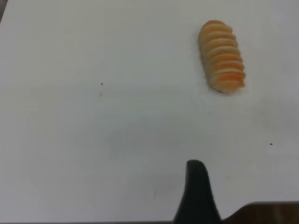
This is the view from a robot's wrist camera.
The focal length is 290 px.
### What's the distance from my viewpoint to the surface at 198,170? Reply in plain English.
About 11.5 cm.

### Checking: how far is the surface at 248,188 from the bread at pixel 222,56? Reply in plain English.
Roughly 21.6 cm.

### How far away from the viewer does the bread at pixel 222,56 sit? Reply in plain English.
About 48.1 cm from the camera.

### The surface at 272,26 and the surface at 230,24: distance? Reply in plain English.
They're about 8.2 cm apart.

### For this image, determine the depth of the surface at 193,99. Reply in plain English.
Around 48.9 cm.

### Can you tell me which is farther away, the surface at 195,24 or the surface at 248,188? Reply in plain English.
The surface at 195,24 is further.

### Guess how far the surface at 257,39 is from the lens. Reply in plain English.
Roughly 55.5 cm from the viewpoint.

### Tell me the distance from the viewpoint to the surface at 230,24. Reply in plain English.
Its depth is about 57.1 cm.

